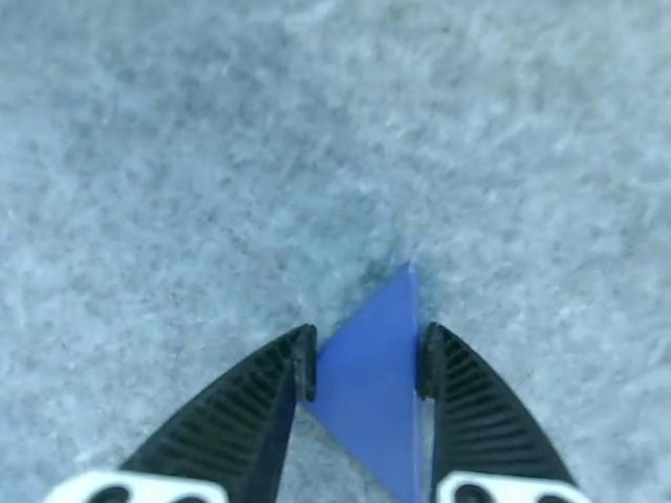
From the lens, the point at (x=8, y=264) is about 5 inches away.
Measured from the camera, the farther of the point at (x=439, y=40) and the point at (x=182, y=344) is the point at (x=182, y=344).
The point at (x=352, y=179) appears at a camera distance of 5 inches.
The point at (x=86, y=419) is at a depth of 6 inches.
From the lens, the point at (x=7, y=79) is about 5 inches away.
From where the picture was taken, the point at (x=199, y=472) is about 3 inches away.
